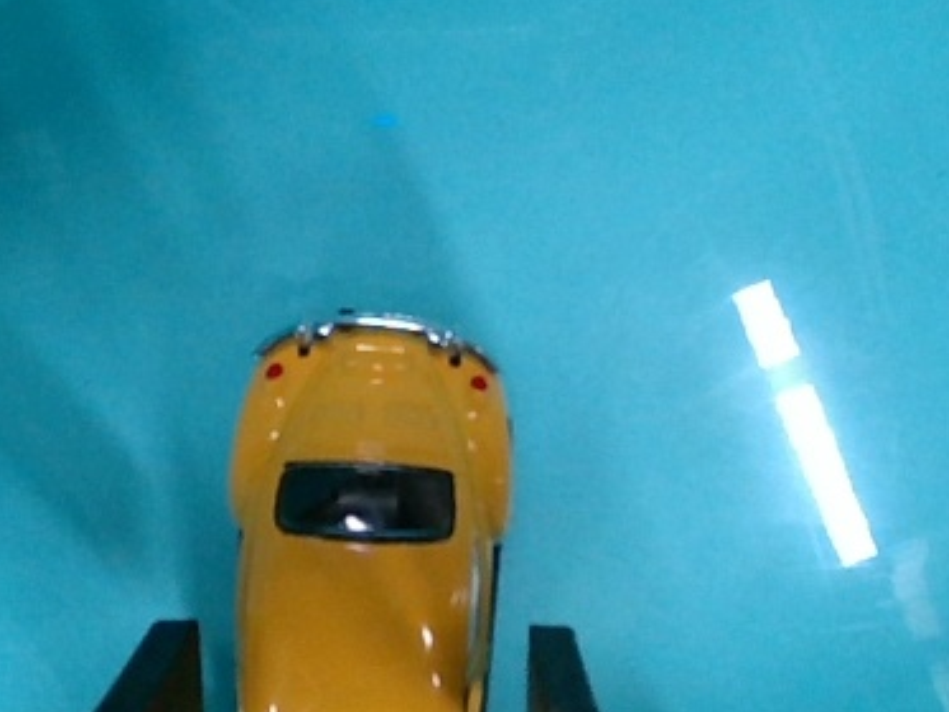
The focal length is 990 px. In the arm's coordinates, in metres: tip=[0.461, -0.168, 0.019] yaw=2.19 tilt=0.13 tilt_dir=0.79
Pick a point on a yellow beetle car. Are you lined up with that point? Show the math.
Yellow beetle car: pixel (372, 441)
Where the gripper would land: (369, 677)
Gap right in the image ~ 0.002 m
Gap up in the image ~ 0.045 m
Image right, in the arm's axes = (cos(yaw), sin(yaw)) = (cos(2.19), sin(2.19)) = (-0.580, 0.814)
Image up, in the arm's axes = (-sin(yaw), cos(yaw)) = (-0.814, -0.580)
Move = gap right * image right + gap up * image up = 0.002 * (-0.580, 0.814) + 0.045 * (-0.814, -0.580) = (-0.038, -0.024) m
Goal = tip + move = (0.461, -0.168) + (-0.038, -0.024) = (0.423, -0.192) m
Length of the move = sqrt((-0.038)**2 + (-0.024)**2) = 0.045 m
Lined up (within 0.02 m)? 0.045 >= 0.02, so no
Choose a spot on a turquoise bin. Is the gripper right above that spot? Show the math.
Turquoise bin: pixel (67, 49)
Where the gripper would land: (369, 677)
Gap right in the image ~ -0.047 m
Gap up in the image ~ 0.102 m
Image right, in the arm's axes = (cos(yaw), sin(yaw)) = (cos(2.19), sin(2.19)) = (-0.580, 0.814)
Image up, in the arm's axes = (-sin(yaw), cos(yaw)) = (-0.814, -0.580)
Move = gap right * image right + gap up * image up = -0.047 * (-0.580, 0.814) + 0.102 * (-0.814, -0.580) = (-0.056, -0.097) m
Goal = tip + move = (0.461, -0.168) + (-0.056, -0.097) = (0.405, -0.265) m
Length of the move = sqrt((-0.056)**2 + (-0.097)**2) = 0.112 m
Lined up (within 0.02 m)? 0.112 >= 0.02, so no
